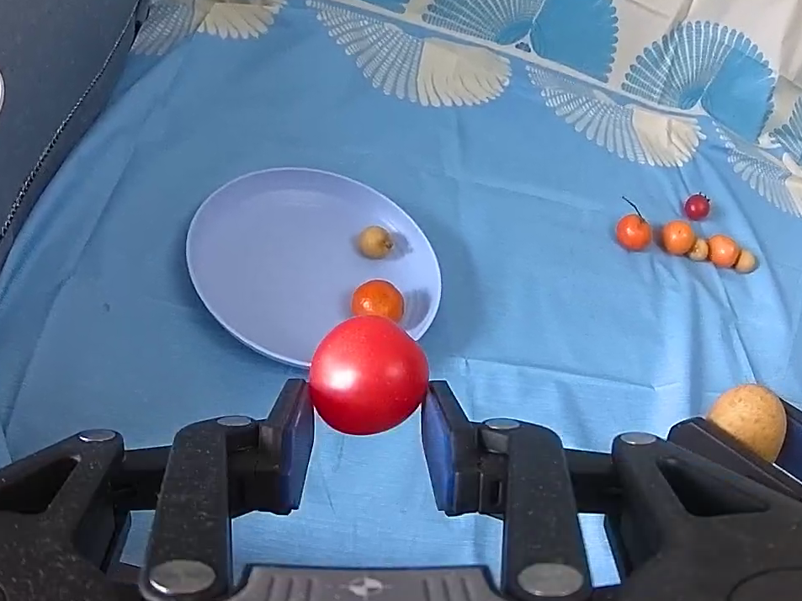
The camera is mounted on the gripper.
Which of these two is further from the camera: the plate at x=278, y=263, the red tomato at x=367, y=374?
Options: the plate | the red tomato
the plate

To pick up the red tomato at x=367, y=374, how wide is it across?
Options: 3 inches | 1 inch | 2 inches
1 inch

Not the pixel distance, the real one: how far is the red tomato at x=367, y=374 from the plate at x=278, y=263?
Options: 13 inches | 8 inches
13 inches

